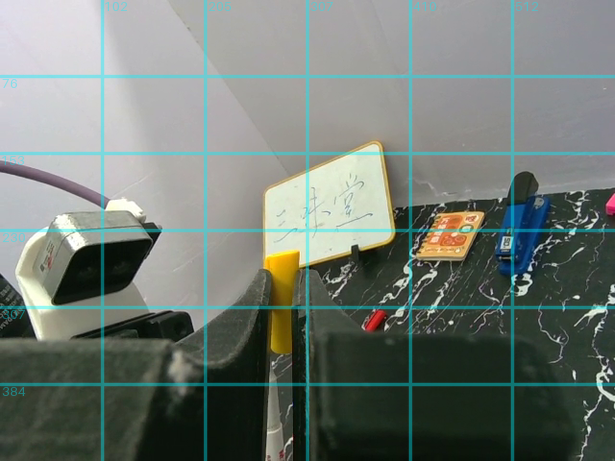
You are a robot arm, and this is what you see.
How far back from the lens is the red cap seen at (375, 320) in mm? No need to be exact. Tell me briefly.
Its depth is about 532 mm.

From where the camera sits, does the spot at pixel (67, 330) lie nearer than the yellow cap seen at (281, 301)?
no

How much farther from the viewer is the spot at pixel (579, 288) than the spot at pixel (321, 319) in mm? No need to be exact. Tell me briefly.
Around 317 mm, I think.

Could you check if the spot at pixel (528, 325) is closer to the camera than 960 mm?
yes

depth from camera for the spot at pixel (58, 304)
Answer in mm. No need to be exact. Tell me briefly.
178 mm, roughly.

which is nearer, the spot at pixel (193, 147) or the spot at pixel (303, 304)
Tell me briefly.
The spot at pixel (303, 304) is nearer the lens.

